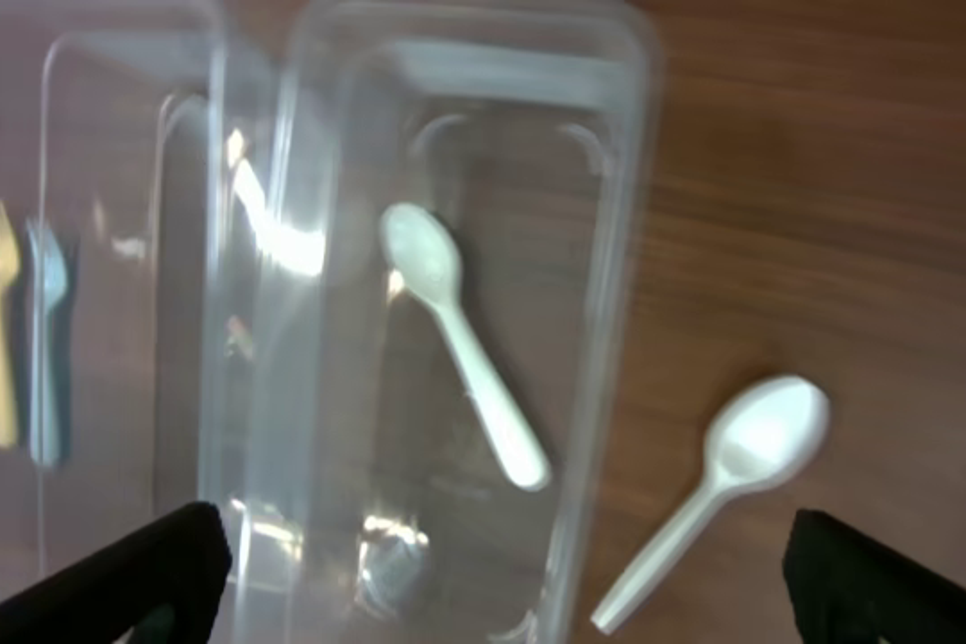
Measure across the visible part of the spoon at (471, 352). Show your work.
Real size ≈ 16.5 cm
Edge pixels: (397, 205), (540, 489)
Size in pixels = √((540 − 397)² + (489 − 205)²) = 318 px
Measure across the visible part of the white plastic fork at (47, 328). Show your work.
Real size ≈ 15.5 cm
Edge pixels: (47, 226), (49, 467)
Size in pixels = √((49 − 47)² + (467 − 226)²) = 241 px
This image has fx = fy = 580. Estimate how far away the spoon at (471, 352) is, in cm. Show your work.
Distance = focal length × real size / size in pixels = 580 × 16.5 / 318 = 30.1 cm
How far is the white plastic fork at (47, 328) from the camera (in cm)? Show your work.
Distance = focal length × real size / size in pixels = 580 × 15.5 / 241 = 37.3 cm
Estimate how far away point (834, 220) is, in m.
0.270
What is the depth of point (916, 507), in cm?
27.2
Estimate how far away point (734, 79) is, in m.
0.274
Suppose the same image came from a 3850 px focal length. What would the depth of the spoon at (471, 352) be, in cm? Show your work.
Distance = focal length × real size / size in pixels = 3850 × 16.5 / 318 = 199.8 cm
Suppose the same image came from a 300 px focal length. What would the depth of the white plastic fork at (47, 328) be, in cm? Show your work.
Distance = focal length × real size / size in pixels = 300 × 15.5 / 241 = 19.3 cm
